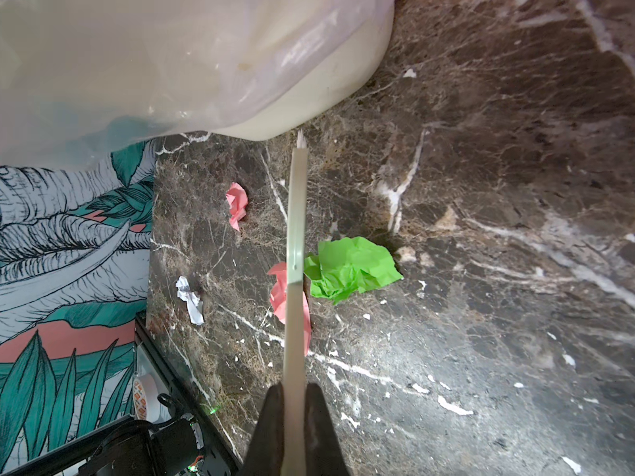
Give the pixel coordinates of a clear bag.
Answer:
(160, 62)

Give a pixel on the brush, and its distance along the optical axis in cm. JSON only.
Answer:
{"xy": [294, 247], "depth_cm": 11.7}

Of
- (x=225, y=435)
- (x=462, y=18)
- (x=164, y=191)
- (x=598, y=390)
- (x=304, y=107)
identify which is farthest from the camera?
(x=164, y=191)

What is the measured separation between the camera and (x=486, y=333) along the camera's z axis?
181 mm

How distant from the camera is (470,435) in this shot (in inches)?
7.40

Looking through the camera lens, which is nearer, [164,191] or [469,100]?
[469,100]

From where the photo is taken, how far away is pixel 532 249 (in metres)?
0.167

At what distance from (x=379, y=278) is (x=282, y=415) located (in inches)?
6.22

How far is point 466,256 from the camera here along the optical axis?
0.613ft

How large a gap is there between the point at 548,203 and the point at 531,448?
0.443ft

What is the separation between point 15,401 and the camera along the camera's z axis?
449 millimetres

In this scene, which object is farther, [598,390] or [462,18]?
[462,18]

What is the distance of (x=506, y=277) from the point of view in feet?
0.573

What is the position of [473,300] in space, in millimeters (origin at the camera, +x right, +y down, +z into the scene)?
(101, 39, 185)

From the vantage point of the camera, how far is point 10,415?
0.449 metres

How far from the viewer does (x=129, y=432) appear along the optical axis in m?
0.331

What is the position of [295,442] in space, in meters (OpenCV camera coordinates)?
(-0.006, 0.054, 0.073)

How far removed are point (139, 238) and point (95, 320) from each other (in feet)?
0.622
